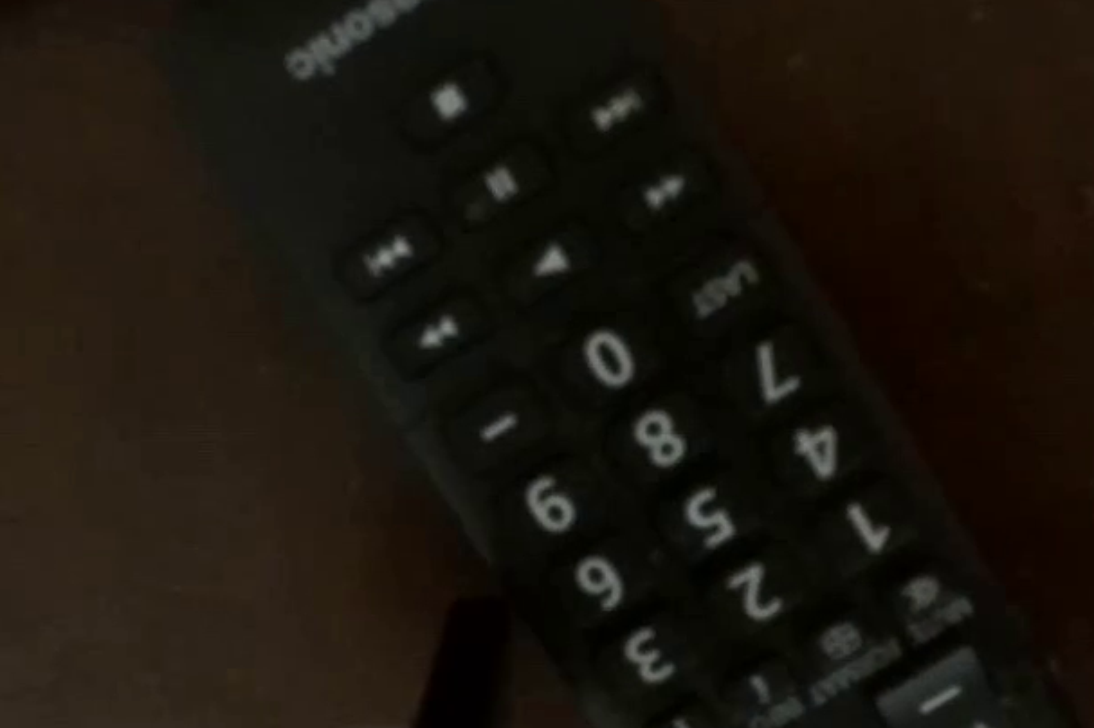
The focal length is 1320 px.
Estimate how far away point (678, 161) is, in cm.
14.3
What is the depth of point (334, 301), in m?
0.146
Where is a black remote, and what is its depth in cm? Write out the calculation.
Location: (478, 166)
Opposite edges: (496, 563), (854, 353)
Size in the image = √((854 - 496)² + (563 - 353)²) = 415 px
True size ≈ 4.7 cm
Distance from the camera = focal length · true size / size in the image = 1320 · 4.7 / 415 = 14.9 cm
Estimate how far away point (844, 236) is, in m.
0.170
